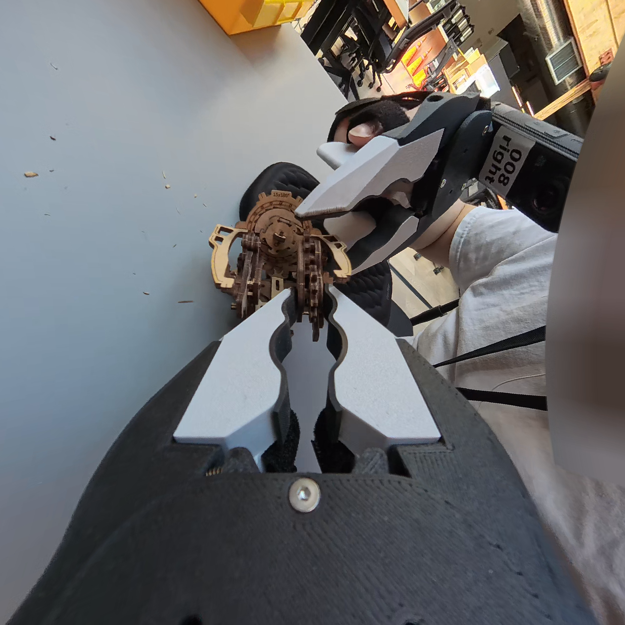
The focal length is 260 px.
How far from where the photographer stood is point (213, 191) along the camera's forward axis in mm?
195

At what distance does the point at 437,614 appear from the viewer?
0.038 m

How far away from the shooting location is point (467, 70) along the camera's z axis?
416.6 centimetres

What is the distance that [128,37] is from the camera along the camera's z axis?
19.1 cm

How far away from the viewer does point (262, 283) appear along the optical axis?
0.152m

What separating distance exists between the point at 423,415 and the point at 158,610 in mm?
62

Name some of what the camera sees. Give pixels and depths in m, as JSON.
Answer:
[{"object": "yellow bin", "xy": [257, 13], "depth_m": 0.258}, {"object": "brown wooden gear model", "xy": [270, 250], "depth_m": 0.151}, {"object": "grey table", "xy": [101, 169], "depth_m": 0.147}]

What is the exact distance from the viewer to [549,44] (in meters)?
4.398

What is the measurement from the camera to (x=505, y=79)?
458.1 centimetres

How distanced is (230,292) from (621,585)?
0.278 meters

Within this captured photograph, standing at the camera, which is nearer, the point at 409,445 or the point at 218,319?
the point at 409,445

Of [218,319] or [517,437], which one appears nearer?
[218,319]

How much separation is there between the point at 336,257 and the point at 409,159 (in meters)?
0.073

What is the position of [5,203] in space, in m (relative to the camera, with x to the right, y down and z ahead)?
(-0.134, -0.047, 0.114)

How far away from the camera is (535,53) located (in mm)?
4574

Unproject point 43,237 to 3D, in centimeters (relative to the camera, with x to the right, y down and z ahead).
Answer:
(-12.2, -3.4, 11.9)

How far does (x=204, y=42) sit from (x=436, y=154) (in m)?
0.252

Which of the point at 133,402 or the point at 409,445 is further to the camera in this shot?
the point at 133,402
